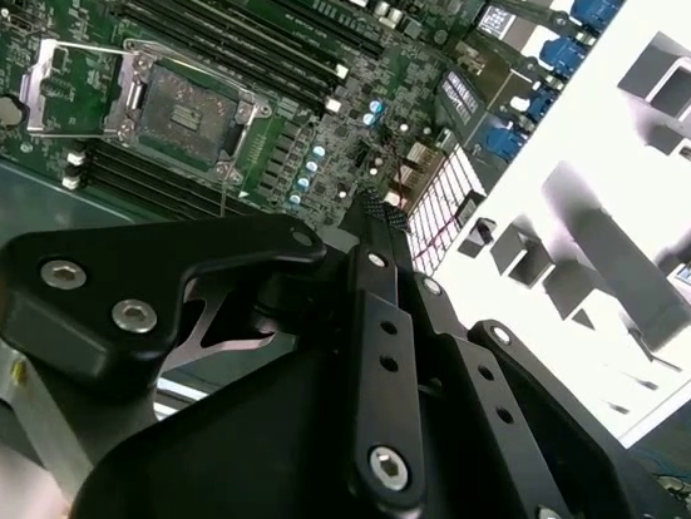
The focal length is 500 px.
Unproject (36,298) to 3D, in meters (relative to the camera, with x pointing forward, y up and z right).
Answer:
(0.067, -0.005, -0.042)

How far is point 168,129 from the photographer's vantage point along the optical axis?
1.122ft

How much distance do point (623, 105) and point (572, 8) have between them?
0.580ft

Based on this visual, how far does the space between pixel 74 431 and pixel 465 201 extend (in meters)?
0.19

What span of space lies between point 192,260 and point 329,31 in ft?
0.86

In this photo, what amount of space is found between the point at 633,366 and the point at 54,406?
1.744 ft

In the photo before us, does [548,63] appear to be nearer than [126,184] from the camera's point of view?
Yes

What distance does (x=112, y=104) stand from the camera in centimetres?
32.4

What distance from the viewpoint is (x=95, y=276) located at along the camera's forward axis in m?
0.08

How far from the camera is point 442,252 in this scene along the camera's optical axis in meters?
0.23

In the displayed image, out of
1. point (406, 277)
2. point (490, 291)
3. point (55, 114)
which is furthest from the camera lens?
point (490, 291)

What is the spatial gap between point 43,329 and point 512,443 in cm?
7.0

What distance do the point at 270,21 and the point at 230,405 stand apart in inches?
11.49

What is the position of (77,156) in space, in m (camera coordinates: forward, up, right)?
(0.337, 0.071, -0.185)

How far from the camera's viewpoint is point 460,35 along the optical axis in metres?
0.31

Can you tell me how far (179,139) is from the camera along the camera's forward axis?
346mm

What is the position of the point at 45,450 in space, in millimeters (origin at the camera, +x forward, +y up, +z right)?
(69, -27, -43)

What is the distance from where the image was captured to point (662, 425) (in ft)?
5.60

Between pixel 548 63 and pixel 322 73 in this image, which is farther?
pixel 322 73

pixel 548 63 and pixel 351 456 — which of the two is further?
pixel 548 63

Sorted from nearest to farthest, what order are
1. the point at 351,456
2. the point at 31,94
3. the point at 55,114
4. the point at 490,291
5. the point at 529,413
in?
the point at 351,456
the point at 529,413
the point at 31,94
the point at 55,114
the point at 490,291

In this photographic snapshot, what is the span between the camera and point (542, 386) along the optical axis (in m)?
0.10

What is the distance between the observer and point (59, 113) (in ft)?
1.11
